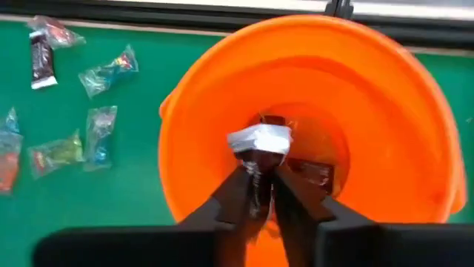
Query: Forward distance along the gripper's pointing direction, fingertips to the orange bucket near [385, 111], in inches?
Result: 1.7 inches
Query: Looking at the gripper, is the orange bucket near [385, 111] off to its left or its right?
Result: Right
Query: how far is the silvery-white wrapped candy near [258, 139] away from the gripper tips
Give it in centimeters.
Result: 1.9 centimeters
